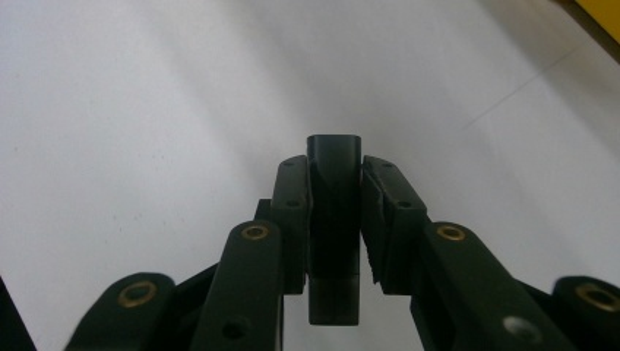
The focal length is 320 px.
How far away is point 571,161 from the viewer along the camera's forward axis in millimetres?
152

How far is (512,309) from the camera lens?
5.0 cm

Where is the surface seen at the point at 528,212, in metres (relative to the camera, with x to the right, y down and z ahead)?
(0.102, 0.017, 0.147)

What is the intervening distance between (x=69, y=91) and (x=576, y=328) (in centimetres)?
20.2

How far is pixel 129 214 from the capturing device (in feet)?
0.47

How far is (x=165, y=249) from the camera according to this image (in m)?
0.14

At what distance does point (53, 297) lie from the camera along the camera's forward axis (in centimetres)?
13.4

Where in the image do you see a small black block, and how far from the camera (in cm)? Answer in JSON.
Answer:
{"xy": [334, 190], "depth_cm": 9.4}

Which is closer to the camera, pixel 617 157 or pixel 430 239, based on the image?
pixel 430 239

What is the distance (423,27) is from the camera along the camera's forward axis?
166 millimetres

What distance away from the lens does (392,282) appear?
0.257 feet

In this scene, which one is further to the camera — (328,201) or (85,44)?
(85,44)

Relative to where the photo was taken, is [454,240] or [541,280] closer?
[454,240]

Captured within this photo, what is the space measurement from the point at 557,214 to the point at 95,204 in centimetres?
21.2

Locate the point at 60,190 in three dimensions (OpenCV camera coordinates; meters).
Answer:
(-0.113, 0.007, 0.143)

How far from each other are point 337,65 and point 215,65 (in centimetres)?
6.1

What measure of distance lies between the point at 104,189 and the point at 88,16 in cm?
9.2

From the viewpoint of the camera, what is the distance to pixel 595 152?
0.504 ft
